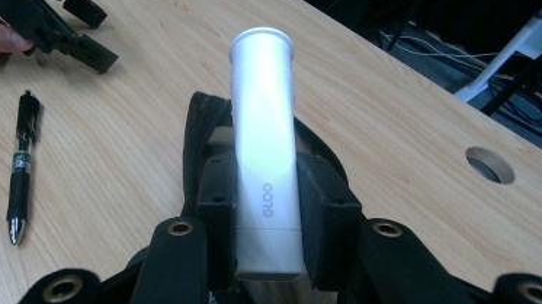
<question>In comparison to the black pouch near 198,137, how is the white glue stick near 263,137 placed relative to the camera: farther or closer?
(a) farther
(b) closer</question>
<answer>(b)</answer>
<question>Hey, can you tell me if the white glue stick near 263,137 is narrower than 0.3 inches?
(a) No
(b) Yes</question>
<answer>(a)</answer>
